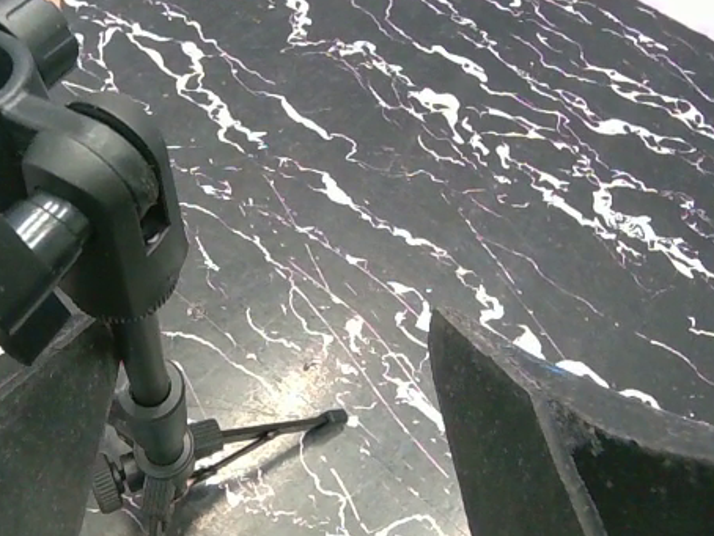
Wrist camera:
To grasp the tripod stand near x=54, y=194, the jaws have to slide left.
